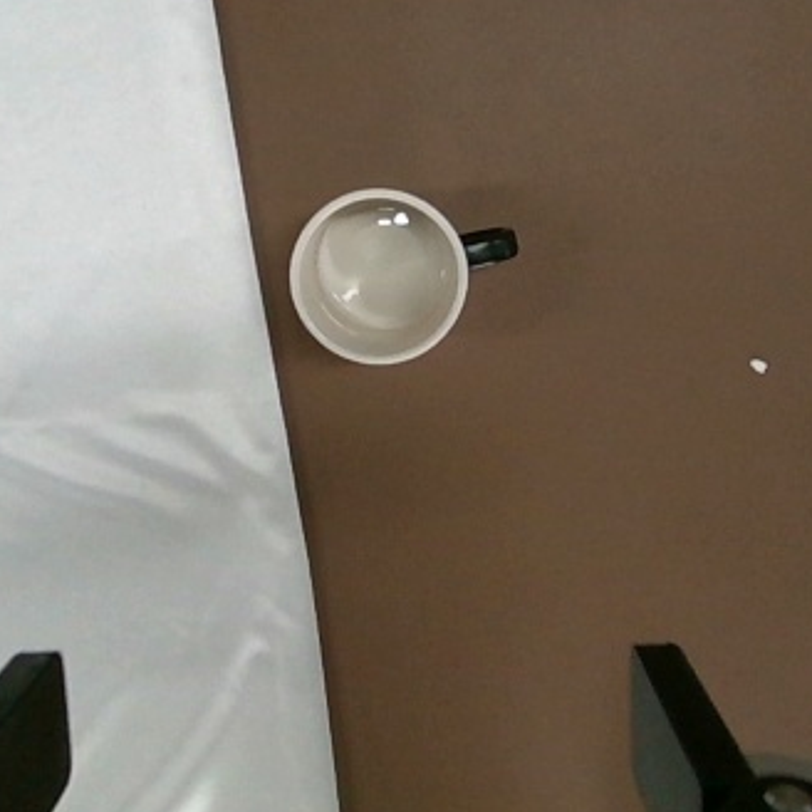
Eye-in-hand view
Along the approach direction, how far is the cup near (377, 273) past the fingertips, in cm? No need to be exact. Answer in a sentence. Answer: The axial distance from the jaws to the cup near (377, 273) is 44cm.
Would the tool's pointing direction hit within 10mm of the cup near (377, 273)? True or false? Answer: false
